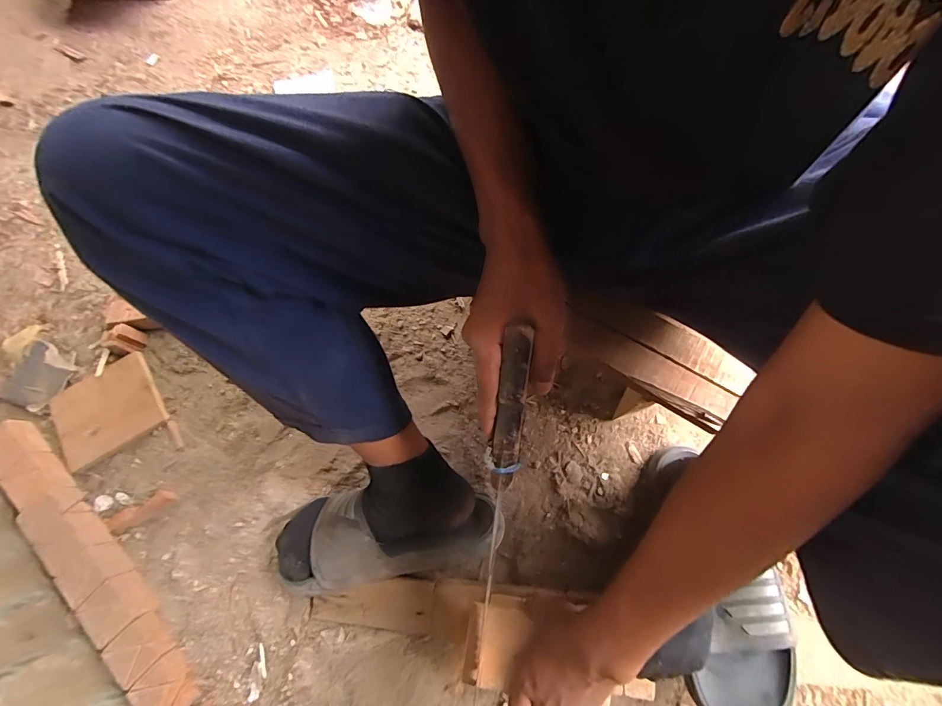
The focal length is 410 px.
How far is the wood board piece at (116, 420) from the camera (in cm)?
58.6
